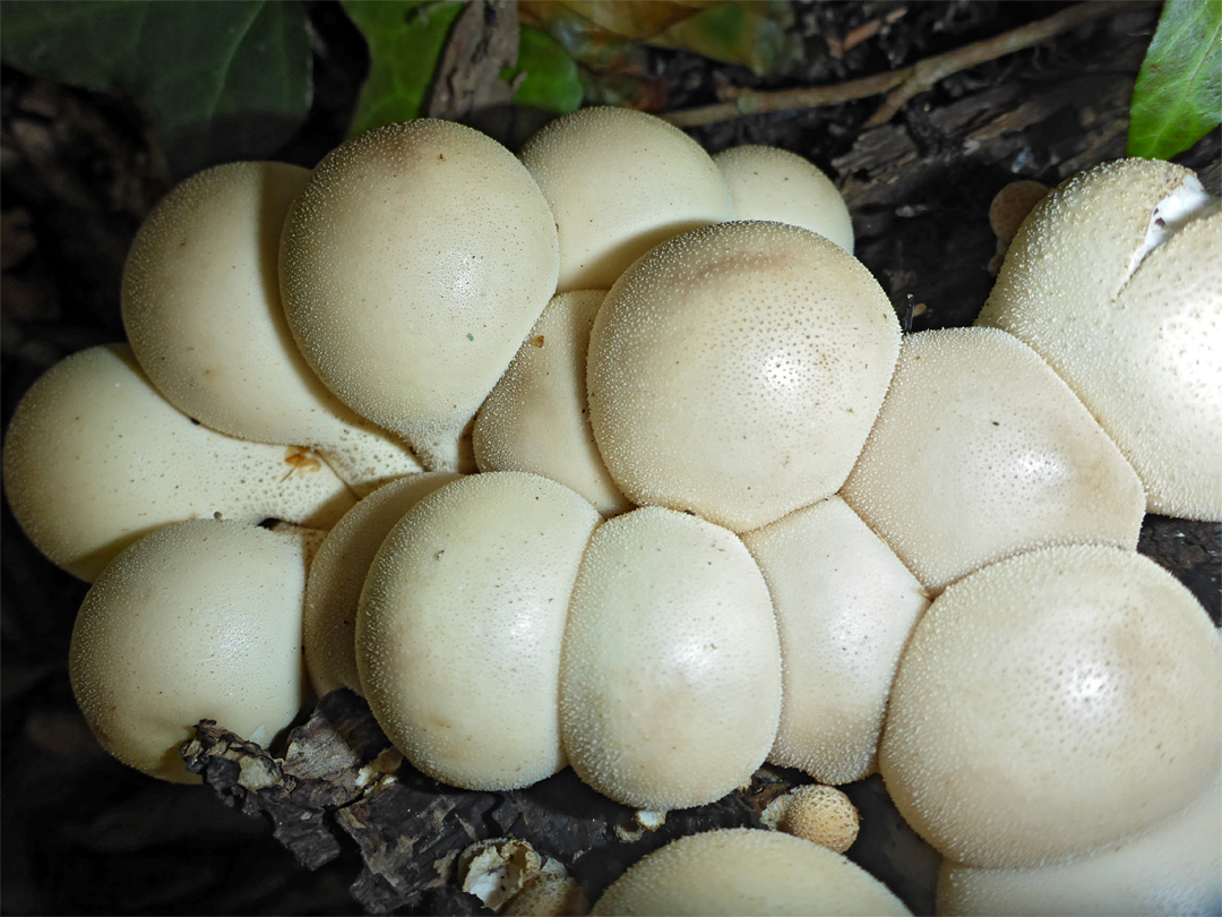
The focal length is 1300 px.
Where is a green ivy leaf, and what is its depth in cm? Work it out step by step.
Position in the image: (545, 74)
Edges: (522, 26), (565, 113)
Size in the image = sqrt((565 - 522)**2 + (113 - 26)**2) = 97 px
Real size ~ 1.2 cm
Depth = focal length * real size / size in the image = 1300 * 1.2 / 97 = 16.1 cm
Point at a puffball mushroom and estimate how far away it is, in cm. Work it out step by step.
Position in the image: (416, 275)
Edges: (402, 437), (431, 121)
Size in the image = sqrt((431 - 402)**2 + (437 - 121)**2) = 317 px
Real size ~ 2.9 cm
Depth = focal length * real size / size in the image = 1300 * 2.9 / 317 = 11.9 cm
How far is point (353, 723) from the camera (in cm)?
12.5
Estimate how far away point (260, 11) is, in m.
0.16
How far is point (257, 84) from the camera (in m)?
0.16
